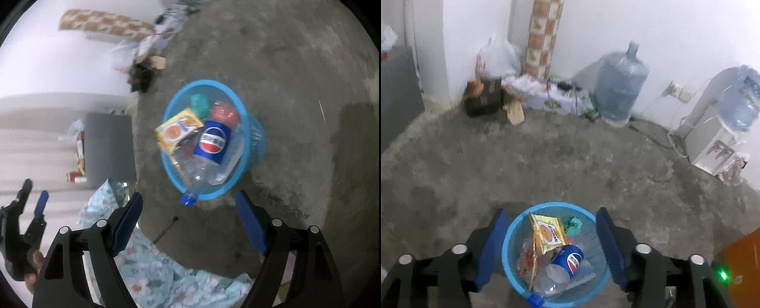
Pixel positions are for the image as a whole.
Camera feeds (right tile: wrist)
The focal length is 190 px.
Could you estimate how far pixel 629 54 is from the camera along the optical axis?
3.034 feet

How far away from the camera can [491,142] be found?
820 mm

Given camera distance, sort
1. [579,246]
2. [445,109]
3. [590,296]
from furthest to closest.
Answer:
[445,109], [579,246], [590,296]

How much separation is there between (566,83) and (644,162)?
0.64 meters

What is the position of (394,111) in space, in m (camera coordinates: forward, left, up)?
(0.619, 0.820, 0.221)

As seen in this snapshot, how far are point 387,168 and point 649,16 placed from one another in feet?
5.08

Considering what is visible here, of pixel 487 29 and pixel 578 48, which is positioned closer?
pixel 487 29

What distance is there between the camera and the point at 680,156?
3.705 feet

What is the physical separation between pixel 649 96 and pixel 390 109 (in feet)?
4.88

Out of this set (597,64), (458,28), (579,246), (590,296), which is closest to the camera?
(590,296)

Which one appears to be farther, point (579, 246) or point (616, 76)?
point (616, 76)

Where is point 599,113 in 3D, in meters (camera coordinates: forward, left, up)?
(1.134, -0.178, 0.242)

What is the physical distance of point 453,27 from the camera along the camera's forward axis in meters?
0.66

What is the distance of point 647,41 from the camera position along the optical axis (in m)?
0.95

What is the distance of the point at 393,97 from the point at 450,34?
409 mm

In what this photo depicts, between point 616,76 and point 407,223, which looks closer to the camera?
point 407,223

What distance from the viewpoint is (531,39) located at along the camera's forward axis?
3.128 ft

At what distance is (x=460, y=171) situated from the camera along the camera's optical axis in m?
0.68

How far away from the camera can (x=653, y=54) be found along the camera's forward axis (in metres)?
0.99

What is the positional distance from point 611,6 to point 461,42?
848mm

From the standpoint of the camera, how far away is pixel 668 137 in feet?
4.05

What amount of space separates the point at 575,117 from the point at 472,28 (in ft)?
2.56

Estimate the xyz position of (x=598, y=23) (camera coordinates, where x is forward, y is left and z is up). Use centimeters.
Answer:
(95.4, -18.1, 77.4)
